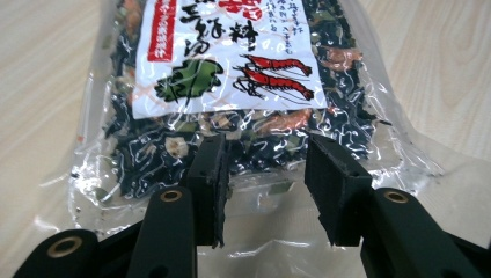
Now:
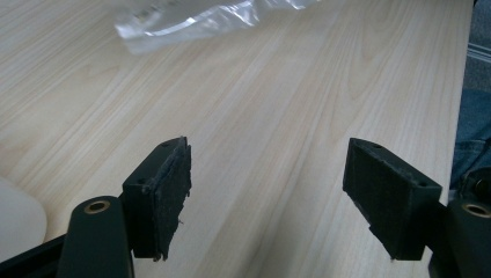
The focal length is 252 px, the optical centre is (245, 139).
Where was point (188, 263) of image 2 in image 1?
out of view
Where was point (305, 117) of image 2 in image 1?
hidden
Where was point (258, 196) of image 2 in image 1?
out of view
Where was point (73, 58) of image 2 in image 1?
[59, 89]
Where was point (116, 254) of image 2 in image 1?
on the gripper
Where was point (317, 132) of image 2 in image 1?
hidden
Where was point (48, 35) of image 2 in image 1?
[28, 53]
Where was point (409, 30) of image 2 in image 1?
out of view
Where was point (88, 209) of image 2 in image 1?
on the gripper
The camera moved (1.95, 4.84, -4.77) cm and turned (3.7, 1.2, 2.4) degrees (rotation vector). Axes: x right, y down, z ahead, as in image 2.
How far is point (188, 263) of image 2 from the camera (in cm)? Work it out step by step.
In image 1: out of view, so can't triangulate
Depth ≈ 12.8 cm
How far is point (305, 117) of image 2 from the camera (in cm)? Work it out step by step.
In image 1: hidden, so can't triangulate
Depth ≈ 17.1 cm
